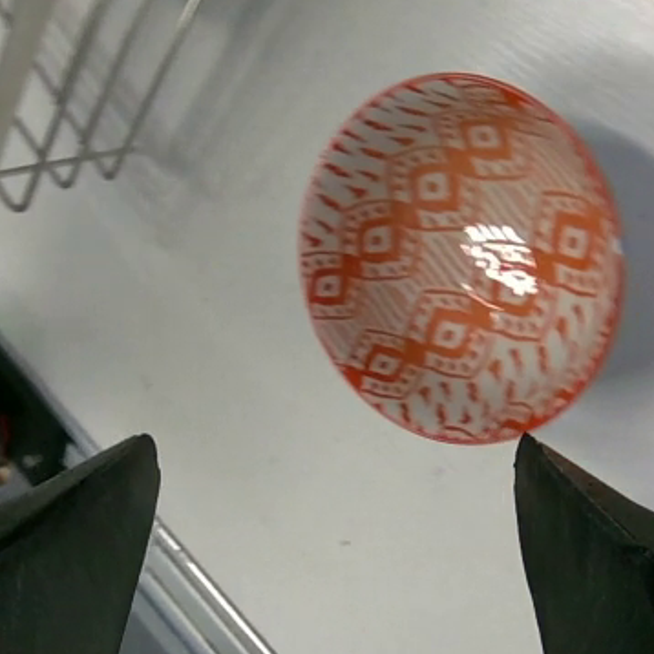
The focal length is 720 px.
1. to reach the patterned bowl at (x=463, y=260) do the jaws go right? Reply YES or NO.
YES
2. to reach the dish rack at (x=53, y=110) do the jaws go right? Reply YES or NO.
NO
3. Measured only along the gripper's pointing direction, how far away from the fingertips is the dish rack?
314 mm
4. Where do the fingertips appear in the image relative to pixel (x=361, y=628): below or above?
above
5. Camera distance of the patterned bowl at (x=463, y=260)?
269 mm
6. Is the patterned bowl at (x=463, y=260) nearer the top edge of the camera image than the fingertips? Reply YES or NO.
YES
